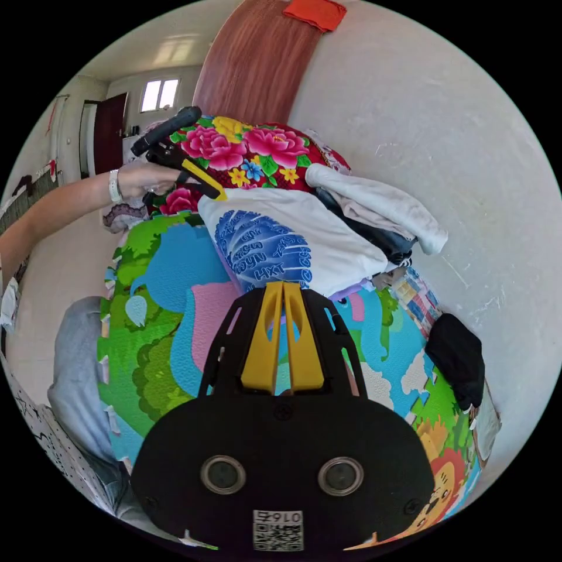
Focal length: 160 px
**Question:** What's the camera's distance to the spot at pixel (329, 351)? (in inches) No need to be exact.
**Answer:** 3 inches

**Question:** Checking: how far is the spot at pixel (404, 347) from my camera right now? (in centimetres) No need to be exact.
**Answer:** 32 centimetres

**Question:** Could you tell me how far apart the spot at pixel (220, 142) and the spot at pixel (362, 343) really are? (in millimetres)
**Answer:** 763 millimetres

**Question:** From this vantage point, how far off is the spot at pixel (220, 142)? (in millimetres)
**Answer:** 440 millimetres

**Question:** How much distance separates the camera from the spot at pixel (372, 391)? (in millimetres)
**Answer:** 236 millimetres

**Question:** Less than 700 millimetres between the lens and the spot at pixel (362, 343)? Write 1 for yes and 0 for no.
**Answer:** 1

